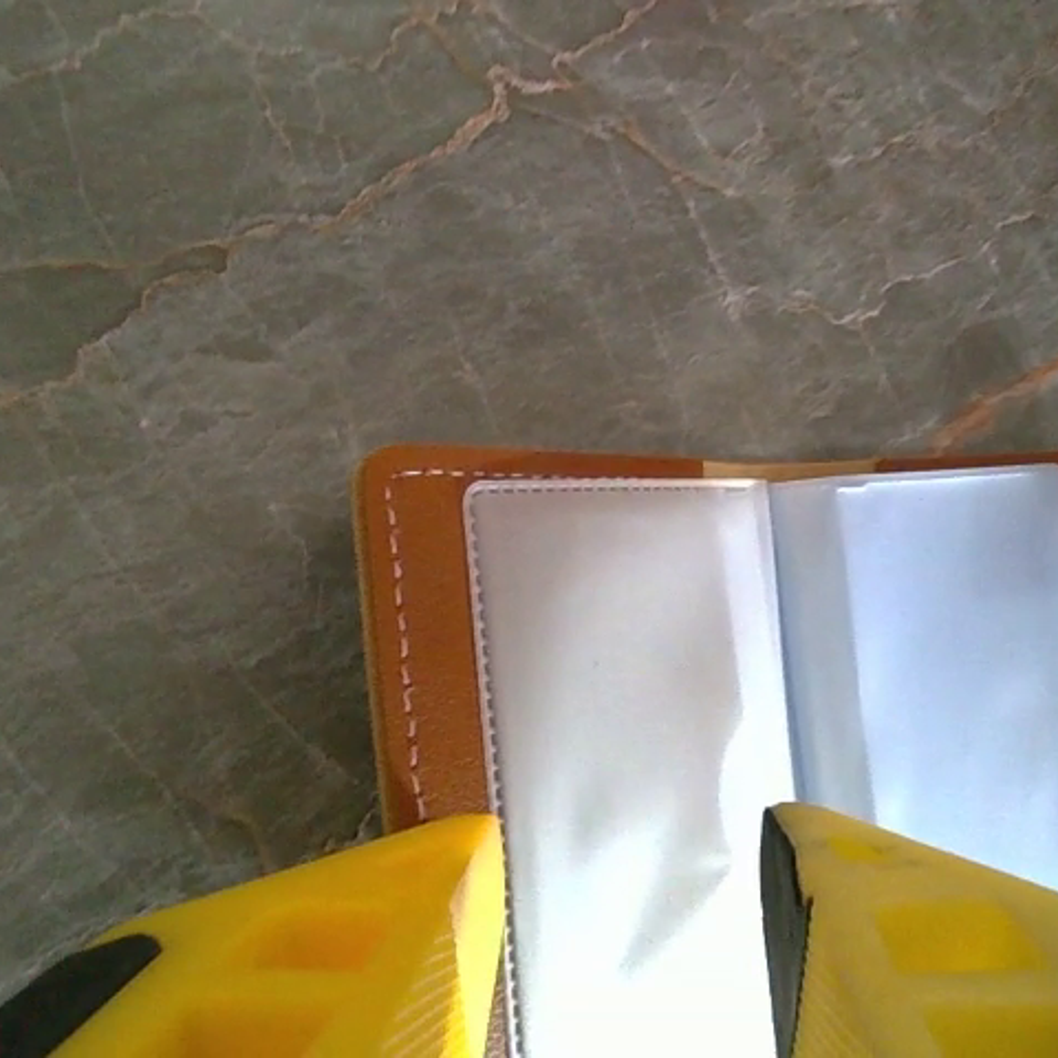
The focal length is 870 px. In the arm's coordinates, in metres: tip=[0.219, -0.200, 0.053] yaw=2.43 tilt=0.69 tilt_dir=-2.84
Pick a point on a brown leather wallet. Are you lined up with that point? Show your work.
Brown leather wallet: pixel (419, 664)
Spot straight below the gripper: (583, 825)
Offset right in the image ≈ -0.020 m
Offset up in the image ≈ 0.021 m
Image right, in the arm's axes = (cos(yaw), sin(yaw)) = (cos(2.43), sin(2.43)) = (-0.757, 0.653)
Image up, in the arm's axes = (-sin(yaw), cos(yaw)) = (-0.653, -0.757)
Move = offset right × image right + offset up × image up = -0.020 × (-0.757, 0.653) + 0.021 × (-0.653, -0.757) = (0.001, -0.029) m
Target = tip + move = (0.219, -0.200) + (0.001, -0.029) = (0.220, -0.229) m
Distance to move = √(0.001² + (-0.029)²) = 0.029 m
Lined up (within 0.02 m)? 0.029 ≥ 0.02, so no
